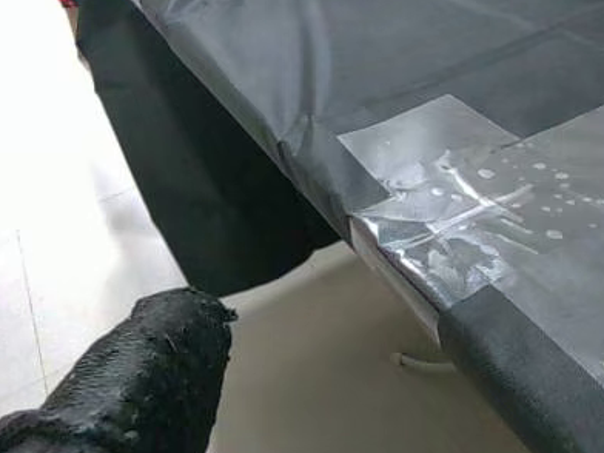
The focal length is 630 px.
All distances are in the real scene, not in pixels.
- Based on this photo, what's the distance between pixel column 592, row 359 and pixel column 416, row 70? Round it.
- roughly 18 cm
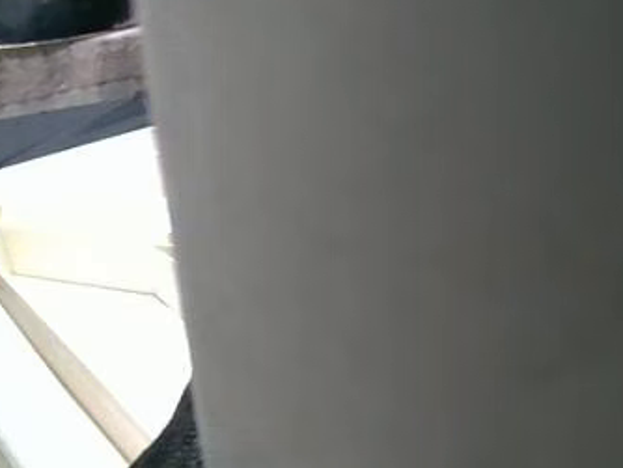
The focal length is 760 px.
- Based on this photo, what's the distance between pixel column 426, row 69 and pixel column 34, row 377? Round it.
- roughly 28 cm
